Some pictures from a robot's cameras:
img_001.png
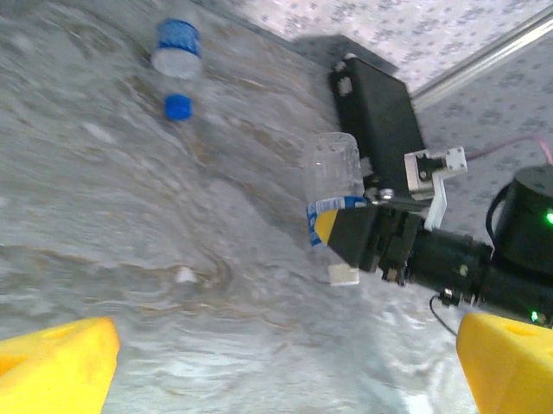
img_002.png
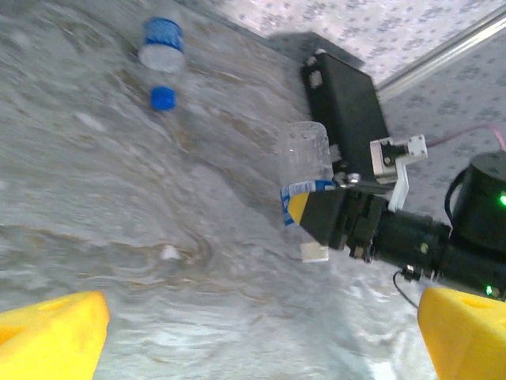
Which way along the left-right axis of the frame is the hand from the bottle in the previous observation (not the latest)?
right
